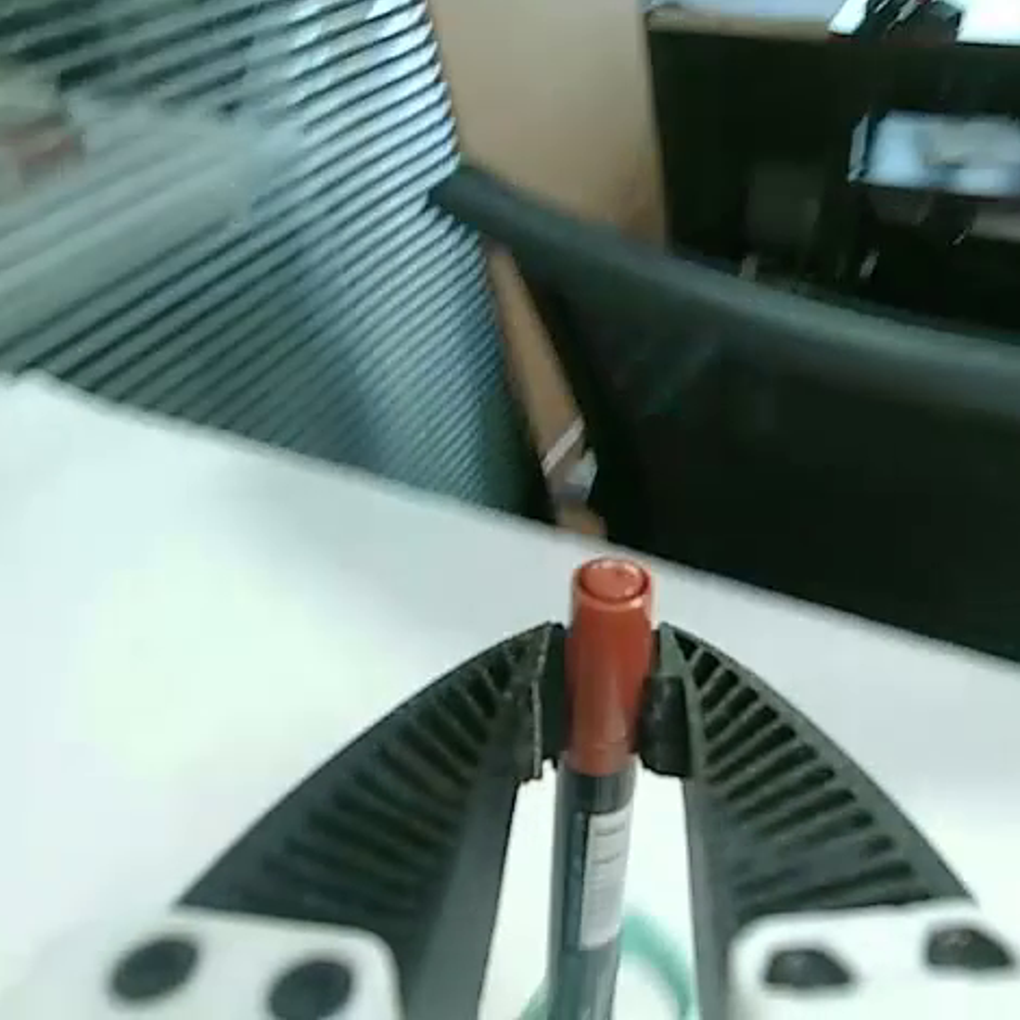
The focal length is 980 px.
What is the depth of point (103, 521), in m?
0.523
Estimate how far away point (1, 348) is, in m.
0.715
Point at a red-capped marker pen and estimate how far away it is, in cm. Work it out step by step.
Position in the image: (608, 652)
Endpoints: (559, 788), (633, 792)
Span in the image = √((633 - 559)² + (792 - 788)²) = 74 px
Real span ≈ 1.0 cm
Distance = focal length × real span / span in the image = 980 × 1.0 / 74 = 13.2 cm
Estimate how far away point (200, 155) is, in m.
0.850
